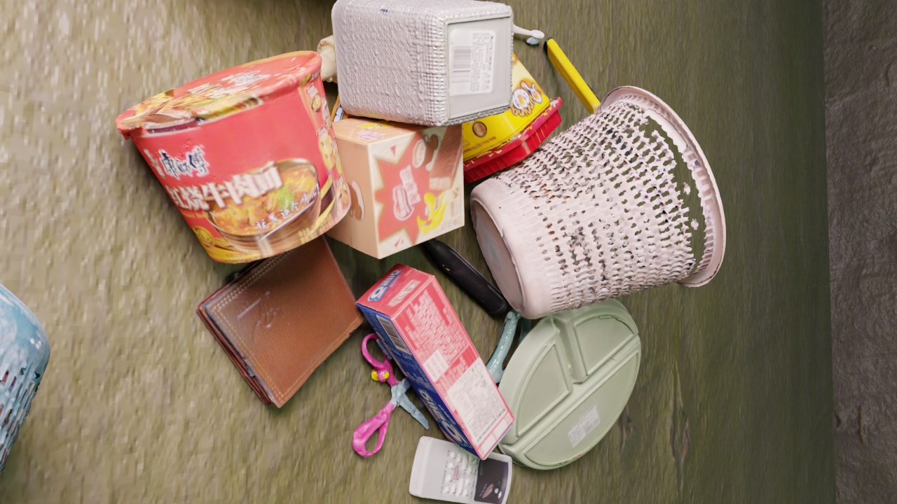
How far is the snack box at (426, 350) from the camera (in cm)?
59.3
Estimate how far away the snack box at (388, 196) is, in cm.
52.2
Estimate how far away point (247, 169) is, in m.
0.391
